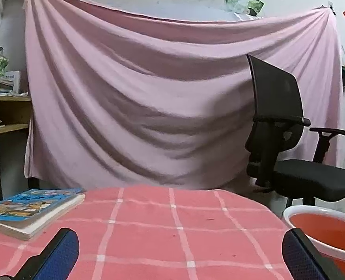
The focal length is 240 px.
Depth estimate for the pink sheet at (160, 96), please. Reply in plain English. The photo places the pink sheet at (160, 96) at a depth of 1155 mm.
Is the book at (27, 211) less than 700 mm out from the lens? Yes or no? Yes
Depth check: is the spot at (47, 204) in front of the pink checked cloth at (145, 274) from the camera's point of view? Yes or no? No
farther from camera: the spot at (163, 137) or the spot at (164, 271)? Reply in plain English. Between the spot at (163, 137) and the spot at (164, 271), the more distant from the lens is the spot at (163, 137).
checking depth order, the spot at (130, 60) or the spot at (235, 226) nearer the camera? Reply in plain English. In the depth comparison of the spot at (130, 60) and the spot at (235, 226), the closer one is the spot at (235, 226).
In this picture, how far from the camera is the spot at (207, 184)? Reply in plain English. The depth at the spot at (207, 184) is 1231 mm.
